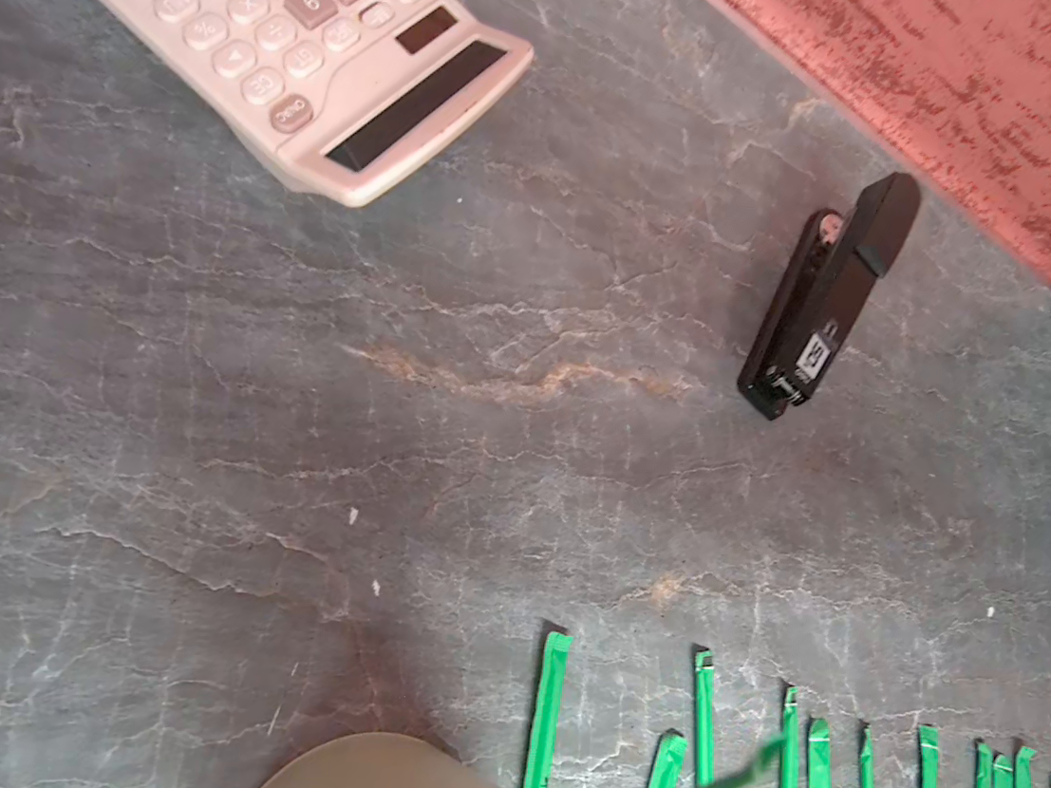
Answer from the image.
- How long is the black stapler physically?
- 15 cm.
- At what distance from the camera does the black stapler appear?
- 36 cm.
